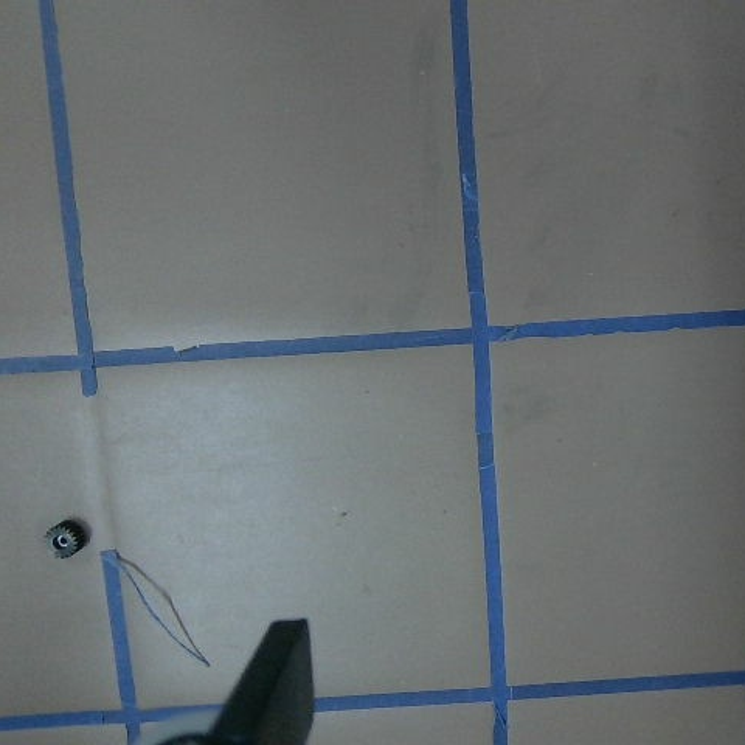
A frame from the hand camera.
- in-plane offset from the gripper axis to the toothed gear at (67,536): left: 268 mm, down: 77 mm
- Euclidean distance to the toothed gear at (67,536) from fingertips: 399 mm
